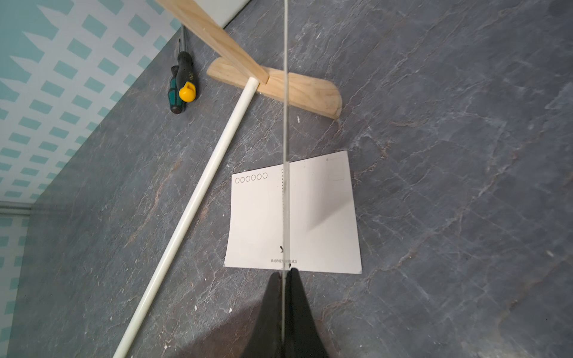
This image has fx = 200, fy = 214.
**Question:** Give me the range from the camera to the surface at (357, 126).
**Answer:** about 192 mm

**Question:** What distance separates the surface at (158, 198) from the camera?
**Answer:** about 318 mm

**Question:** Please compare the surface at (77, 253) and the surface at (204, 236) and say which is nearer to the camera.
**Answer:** the surface at (204, 236)

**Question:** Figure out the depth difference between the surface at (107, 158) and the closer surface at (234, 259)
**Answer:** about 220 mm

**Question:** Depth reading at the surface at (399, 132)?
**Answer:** about 173 mm

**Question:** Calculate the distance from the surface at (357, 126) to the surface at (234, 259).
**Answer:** about 184 mm

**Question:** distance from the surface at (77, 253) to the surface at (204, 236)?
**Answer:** about 368 mm

